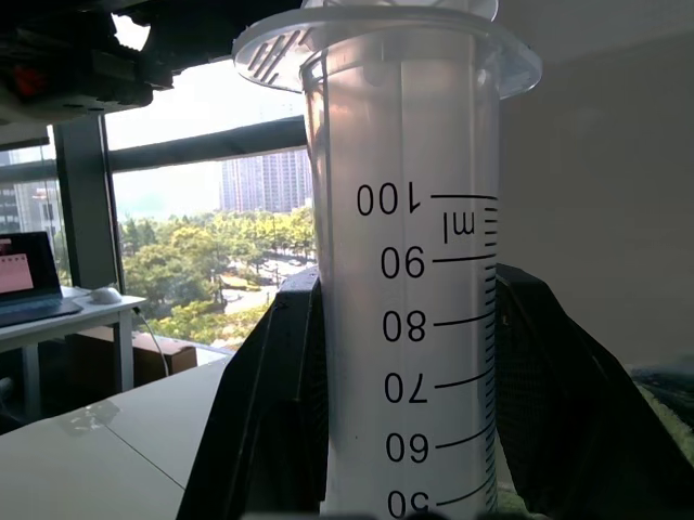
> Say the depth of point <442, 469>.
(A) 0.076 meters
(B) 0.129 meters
(A) 0.076 meters
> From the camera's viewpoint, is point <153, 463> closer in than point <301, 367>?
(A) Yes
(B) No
(B) No
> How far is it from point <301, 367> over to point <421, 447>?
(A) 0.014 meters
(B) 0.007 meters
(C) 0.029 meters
(C) 0.029 meters
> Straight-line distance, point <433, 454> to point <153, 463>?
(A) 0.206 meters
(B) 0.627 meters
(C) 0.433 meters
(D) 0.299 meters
(C) 0.433 meters
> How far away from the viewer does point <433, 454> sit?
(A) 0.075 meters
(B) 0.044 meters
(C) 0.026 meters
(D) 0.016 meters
(A) 0.075 meters
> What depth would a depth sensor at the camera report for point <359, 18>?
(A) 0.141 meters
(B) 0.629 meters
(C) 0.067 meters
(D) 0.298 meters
(C) 0.067 meters
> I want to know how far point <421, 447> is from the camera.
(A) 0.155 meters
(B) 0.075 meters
(B) 0.075 meters
